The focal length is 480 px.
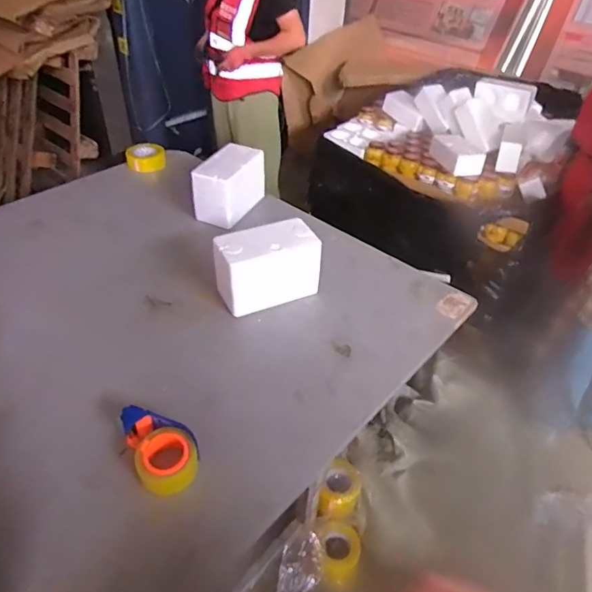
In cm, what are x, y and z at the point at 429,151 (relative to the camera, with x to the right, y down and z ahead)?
(56.5, -61.1, 201.8)

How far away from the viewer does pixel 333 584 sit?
4.335ft

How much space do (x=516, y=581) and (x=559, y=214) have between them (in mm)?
1260

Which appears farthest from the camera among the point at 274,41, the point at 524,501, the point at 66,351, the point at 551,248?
the point at 274,41

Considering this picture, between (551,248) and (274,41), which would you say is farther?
(274,41)

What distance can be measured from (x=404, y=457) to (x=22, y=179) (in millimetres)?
2376

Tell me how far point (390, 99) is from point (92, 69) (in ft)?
4.990

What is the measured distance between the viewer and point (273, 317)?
1119 millimetres

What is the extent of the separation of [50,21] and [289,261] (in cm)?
188.8

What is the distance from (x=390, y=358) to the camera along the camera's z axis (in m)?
0.998

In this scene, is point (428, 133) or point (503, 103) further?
point (428, 133)

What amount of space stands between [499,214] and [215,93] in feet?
4.435

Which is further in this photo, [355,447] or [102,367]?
[355,447]

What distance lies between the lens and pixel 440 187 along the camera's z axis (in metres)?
1.889

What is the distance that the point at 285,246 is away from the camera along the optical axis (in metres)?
1.050

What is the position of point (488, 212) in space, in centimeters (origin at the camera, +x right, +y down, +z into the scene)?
(72.8, -31.8, 180.6)

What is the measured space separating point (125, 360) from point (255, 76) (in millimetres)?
1588

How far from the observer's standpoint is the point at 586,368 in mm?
1619

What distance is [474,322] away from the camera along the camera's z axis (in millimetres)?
2174

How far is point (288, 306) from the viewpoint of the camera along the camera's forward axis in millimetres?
1135

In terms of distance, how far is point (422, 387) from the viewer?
1.632 metres

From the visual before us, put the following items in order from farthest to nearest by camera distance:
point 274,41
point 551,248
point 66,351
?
point 274,41 > point 551,248 > point 66,351

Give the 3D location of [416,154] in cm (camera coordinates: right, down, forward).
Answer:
(50.7, -59.4, 200.8)
